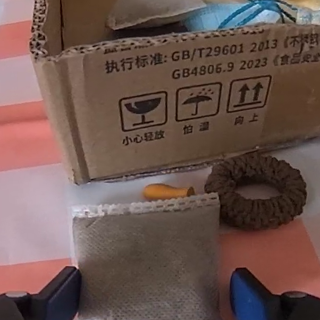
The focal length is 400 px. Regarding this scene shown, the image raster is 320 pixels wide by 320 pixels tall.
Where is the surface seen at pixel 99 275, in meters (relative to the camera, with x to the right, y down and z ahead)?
(-0.023, 0.044, 0.147)

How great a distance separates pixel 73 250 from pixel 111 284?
3.5 centimetres

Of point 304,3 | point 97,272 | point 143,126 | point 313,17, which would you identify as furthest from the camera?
point 304,3

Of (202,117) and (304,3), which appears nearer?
(202,117)

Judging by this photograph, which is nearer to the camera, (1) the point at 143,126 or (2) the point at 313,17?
(1) the point at 143,126

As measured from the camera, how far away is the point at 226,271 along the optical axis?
0.165 m

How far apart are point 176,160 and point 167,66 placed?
57 millimetres

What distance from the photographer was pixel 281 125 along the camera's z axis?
0.196 meters

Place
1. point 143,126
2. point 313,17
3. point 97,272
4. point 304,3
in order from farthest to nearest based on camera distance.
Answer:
point 304,3
point 313,17
point 143,126
point 97,272

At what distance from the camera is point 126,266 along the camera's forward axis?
0.485ft

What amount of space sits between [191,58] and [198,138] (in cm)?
4.7

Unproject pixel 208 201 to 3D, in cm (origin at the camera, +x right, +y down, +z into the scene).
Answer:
(2.0, 1.7, 16.4)

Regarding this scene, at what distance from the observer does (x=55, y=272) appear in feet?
0.540

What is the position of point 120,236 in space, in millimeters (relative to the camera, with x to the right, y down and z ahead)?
(-16, 30, 155)

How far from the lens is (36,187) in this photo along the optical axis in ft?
0.637

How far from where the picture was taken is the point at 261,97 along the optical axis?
17.7 centimetres

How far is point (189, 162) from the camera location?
19.9cm

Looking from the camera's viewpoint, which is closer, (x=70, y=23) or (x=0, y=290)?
(x=0, y=290)

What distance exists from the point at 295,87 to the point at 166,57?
0.068 m

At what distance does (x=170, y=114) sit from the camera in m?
0.172

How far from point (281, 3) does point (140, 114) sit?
5.44 inches

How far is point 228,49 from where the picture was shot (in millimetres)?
152

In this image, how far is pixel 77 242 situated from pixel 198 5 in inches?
6.18
